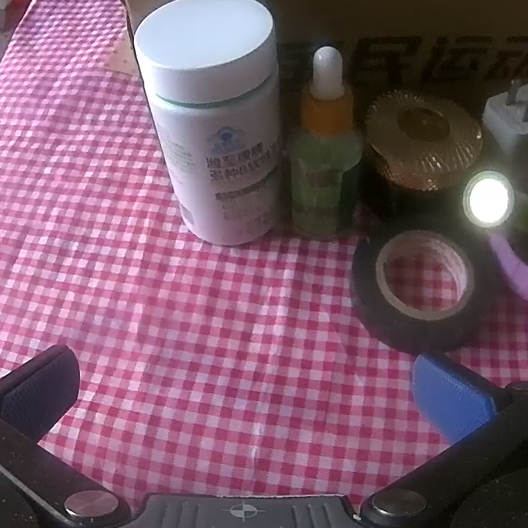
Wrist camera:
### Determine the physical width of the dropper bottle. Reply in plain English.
It's about 2.9cm across.

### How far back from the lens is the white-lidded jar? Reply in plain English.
The depth is 16.5cm.

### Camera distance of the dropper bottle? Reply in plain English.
It's about 19.9cm away.

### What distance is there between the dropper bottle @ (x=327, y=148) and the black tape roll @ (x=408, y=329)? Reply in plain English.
Estimated: 7.9cm.

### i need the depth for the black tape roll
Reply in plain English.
It's about 19.9cm away.

